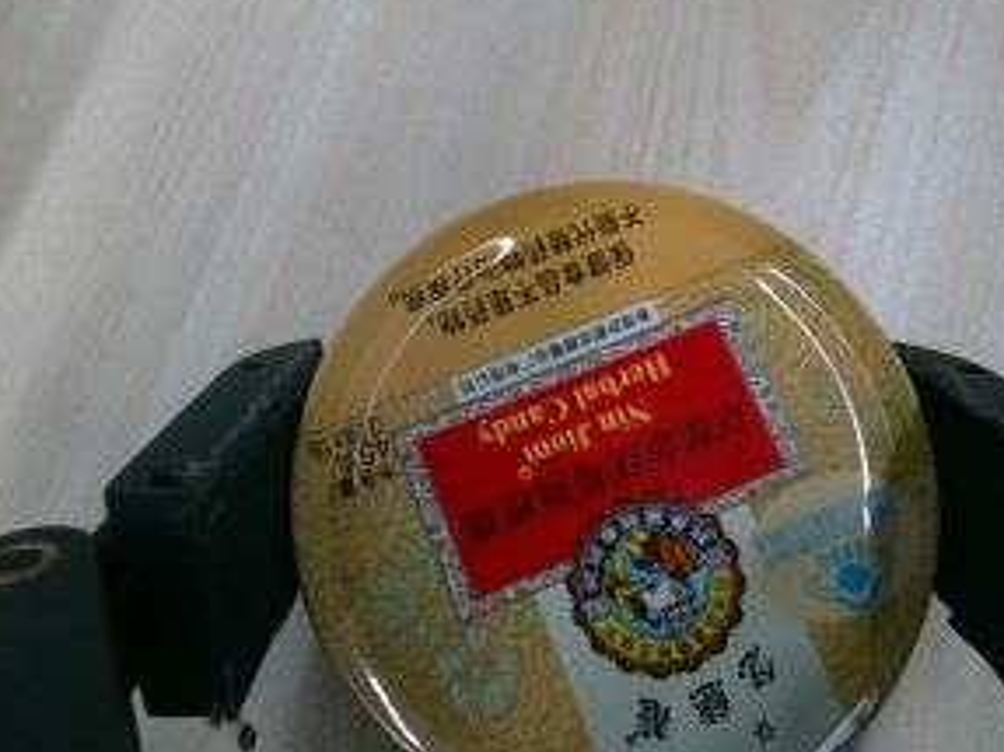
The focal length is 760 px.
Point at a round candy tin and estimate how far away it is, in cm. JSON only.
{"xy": [617, 505], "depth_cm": 8.1}
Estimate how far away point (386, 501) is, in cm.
8.2
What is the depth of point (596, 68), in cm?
12.1
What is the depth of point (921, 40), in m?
0.122
